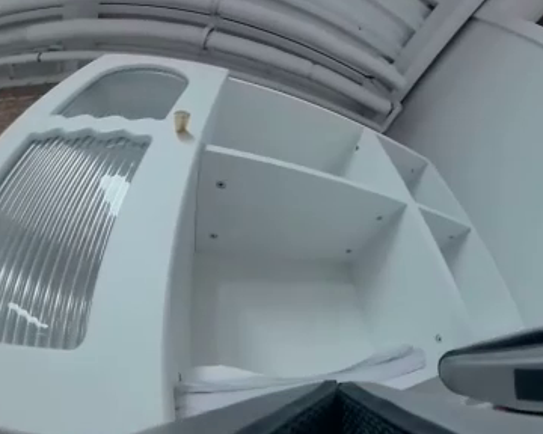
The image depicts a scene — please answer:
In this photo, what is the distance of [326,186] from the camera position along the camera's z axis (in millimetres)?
390

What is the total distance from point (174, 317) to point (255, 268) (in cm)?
31.2

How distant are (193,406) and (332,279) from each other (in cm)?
44.5

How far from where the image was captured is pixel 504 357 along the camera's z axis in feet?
0.201

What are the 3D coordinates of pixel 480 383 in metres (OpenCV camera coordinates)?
(0.107, 0.085, 0.066)

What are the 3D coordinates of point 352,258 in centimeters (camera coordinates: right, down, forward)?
(20.5, 10.3, 55.9)

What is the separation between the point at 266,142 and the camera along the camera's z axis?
25.87 inches

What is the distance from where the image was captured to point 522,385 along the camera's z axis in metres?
0.045

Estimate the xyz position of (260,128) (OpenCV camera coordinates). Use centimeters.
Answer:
(-3.5, -23.3, 63.0)

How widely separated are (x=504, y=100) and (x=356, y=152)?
0.854m

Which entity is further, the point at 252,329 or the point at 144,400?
the point at 252,329

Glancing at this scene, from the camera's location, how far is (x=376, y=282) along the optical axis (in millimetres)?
466

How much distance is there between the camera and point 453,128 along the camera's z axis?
962 millimetres

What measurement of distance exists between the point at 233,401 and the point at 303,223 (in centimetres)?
35.1

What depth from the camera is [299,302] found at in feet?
1.528

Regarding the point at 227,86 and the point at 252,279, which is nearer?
the point at 252,279

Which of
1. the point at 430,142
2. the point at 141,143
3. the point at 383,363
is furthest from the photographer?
the point at 430,142

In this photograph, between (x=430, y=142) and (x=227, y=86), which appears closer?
(x=227, y=86)

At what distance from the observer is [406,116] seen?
52.53 inches

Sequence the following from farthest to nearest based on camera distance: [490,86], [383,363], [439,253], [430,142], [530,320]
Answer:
1. [430,142]
2. [490,86]
3. [530,320]
4. [439,253]
5. [383,363]

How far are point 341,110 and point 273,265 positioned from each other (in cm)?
108.2

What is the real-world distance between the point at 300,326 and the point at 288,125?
50.7 cm

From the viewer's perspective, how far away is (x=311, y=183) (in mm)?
384
